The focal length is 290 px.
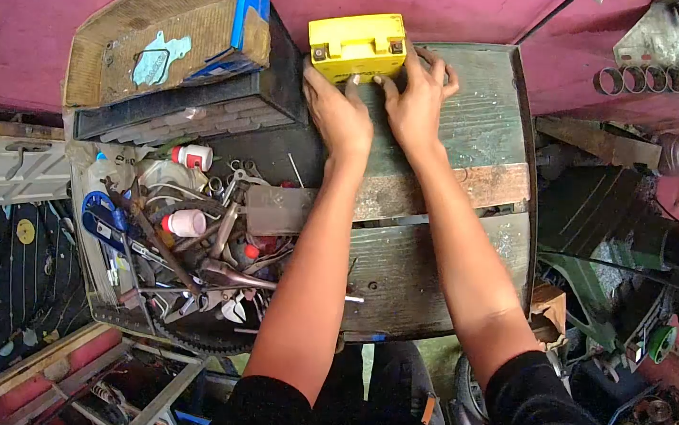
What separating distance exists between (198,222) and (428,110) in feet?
1.169

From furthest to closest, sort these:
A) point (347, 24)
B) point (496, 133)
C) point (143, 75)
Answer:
1. point (496, 133)
2. point (347, 24)
3. point (143, 75)

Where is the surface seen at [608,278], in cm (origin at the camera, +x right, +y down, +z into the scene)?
(84.7, 23.5, 61.8)

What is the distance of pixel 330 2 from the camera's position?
1.040 feet

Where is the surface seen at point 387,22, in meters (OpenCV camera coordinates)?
(0.056, -0.228, 0.297)

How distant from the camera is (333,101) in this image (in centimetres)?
35.9

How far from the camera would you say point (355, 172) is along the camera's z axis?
36.8 cm

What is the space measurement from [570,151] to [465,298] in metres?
1.061

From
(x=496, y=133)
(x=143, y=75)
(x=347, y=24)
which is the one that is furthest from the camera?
(x=496, y=133)

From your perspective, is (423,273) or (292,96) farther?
(423,273)

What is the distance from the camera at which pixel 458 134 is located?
0.435 meters

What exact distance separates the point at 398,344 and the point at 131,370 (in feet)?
4.592

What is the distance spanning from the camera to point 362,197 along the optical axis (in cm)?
46.2

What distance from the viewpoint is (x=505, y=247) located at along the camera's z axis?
0.451m

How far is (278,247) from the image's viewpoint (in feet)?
1.345

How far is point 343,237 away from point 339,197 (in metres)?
0.048

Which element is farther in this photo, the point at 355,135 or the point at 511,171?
the point at 511,171

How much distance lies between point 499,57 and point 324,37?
1.041ft

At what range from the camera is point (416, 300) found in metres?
0.478

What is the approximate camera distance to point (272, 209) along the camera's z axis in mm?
393

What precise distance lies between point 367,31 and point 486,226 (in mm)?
357

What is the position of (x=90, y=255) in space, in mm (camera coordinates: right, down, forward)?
(-604, 119, 515)
